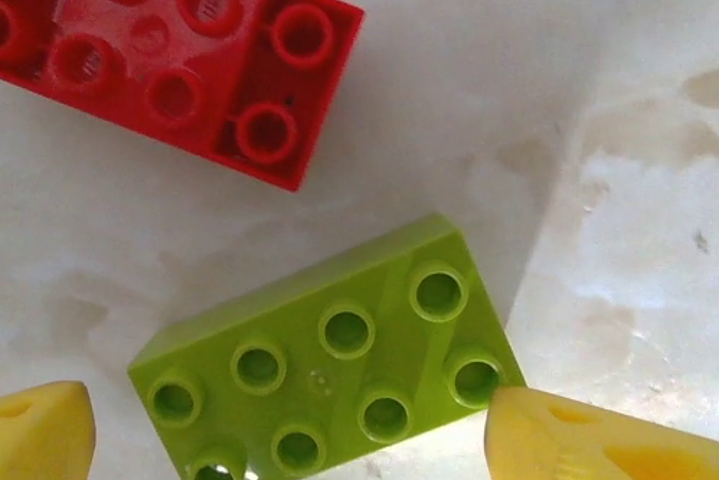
In OpenGL-style texture coordinates with v = 0 at the bottom of the image, which has the greater v, the lime brick at pixel column 323, row 361 or the red brick at pixel column 157, row 29? the red brick
To find the red brick at pixel column 157, row 29 in a copy of this photo rotated 180 degrees, should you look on the right or left? right
To push the red brick at pixel column 157, row 29 closer to the lime brick at pixel column 323, row 361, which way in the camera image should the gripper shove it, left or right? right
